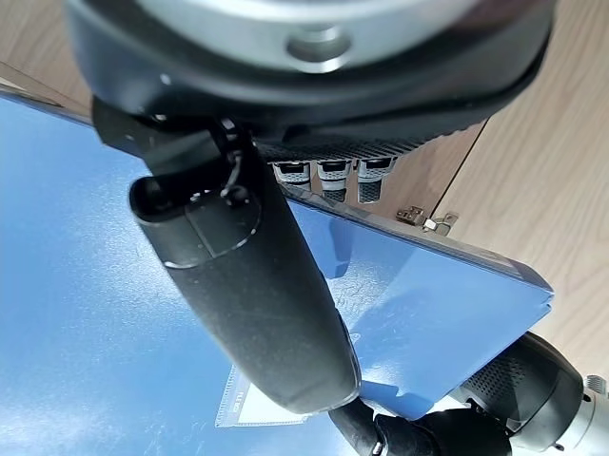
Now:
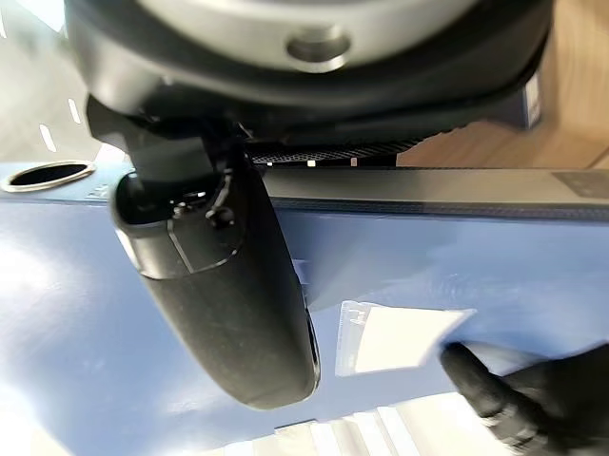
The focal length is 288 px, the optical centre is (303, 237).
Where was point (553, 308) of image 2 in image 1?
[405, 287]
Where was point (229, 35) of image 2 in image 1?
on the gripper
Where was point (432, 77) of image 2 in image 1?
on the gripper
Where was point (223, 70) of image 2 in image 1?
on the gripper
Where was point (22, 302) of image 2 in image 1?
out of view
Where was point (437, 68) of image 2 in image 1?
on the gripper
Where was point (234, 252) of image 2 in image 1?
on the gripper
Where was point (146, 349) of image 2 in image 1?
out of view
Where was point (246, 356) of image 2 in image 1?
moved
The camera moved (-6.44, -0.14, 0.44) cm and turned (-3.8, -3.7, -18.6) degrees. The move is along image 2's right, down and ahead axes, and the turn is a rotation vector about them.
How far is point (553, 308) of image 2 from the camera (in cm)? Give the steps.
Same point in image 1: (405, 287)
Lens distortion: small
With the camera's turn undone = (405, 287) rotated by (3.8, 3.7, 18.6) degrees = (406, 302)
Parallax in x = 406 - 553 = -147 px
Pixels from centre = 406 - 303 = 103 px
Depth = (focal length · move right - pixels from centre · move ahead) / parallax = (288 · (-6.44) - 103 · 0.44) / (-147) = (-1854.72 - 45.32) / (-147) = -1900.04 / (-147) = 12.9 cm
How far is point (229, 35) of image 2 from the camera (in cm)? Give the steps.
Same point in image 1: it moves with the camera, so can't triangulate
Estimated depth ≈ 4.0 cm
